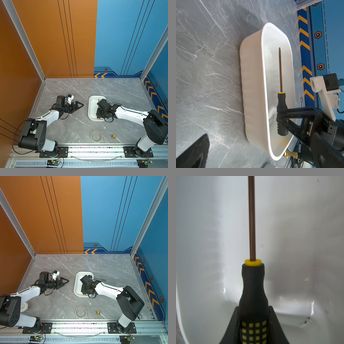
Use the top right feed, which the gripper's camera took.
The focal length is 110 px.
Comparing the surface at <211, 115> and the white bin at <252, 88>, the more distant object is the white bin at <252, 88>.
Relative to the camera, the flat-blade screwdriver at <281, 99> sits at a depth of 244 millimetres.
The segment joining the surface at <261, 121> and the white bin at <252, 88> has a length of 55 millimetres.
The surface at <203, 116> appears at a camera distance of 151 millimetres.
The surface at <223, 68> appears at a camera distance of 180 millimetres.
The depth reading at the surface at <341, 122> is 214 millimetres.
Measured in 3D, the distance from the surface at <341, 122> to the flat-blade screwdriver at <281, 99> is 127 millimetres.
